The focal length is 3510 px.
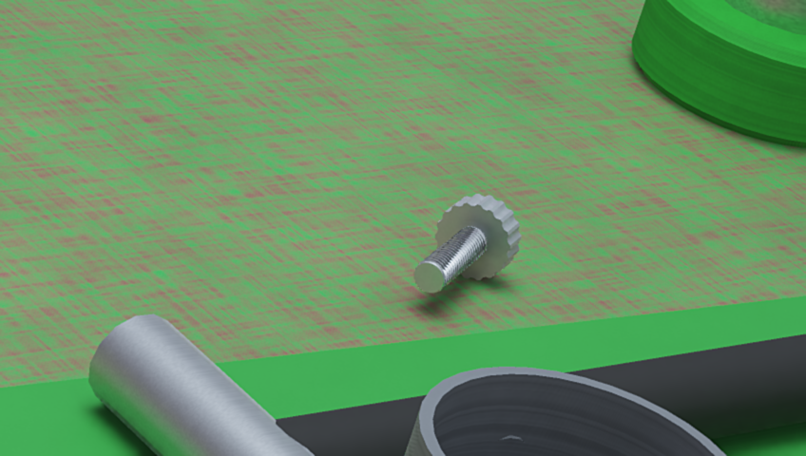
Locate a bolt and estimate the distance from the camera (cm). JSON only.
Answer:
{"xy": [470, 243], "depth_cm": 102.2}

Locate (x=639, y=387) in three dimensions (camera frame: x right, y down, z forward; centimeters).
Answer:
(6.4, 4.3, 95.3)

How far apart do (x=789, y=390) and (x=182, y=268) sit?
17.5 centimetres

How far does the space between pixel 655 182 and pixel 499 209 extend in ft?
0.393

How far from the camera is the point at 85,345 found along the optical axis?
3.081 feet

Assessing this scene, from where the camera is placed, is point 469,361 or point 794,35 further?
point 794,35

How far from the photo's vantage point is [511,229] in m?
1.031

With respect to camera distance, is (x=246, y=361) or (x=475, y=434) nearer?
(x=475, y=434)

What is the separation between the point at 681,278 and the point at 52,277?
0.705 ft

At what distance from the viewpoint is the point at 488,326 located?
3.331 ft

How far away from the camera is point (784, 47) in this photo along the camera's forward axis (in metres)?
1.180

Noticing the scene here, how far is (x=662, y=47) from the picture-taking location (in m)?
1.201

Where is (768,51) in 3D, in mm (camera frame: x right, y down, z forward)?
(123, -59, 1179)

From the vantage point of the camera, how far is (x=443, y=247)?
3.331ft

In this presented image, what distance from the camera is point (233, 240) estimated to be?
101.8 centimetres

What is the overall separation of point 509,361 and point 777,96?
0.736ft

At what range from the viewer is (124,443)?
899mm

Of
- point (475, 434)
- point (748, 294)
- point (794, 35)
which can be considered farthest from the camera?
point (794, 35)
